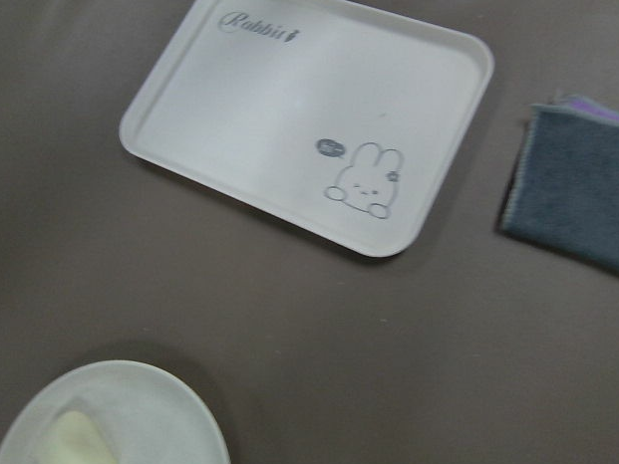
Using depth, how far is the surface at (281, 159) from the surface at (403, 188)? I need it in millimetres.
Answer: ~113 millimetres
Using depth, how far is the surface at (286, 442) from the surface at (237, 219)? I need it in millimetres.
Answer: ~189 millimetres
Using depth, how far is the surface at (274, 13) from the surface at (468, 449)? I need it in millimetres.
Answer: ~432 millimetres
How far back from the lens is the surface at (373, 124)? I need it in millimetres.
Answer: ~416 millimetres
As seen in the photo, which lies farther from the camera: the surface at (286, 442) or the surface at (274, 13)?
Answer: the surface at (274, 13)
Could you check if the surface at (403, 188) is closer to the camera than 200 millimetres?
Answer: no
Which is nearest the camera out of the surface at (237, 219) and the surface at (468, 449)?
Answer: the surface at (468, 449)
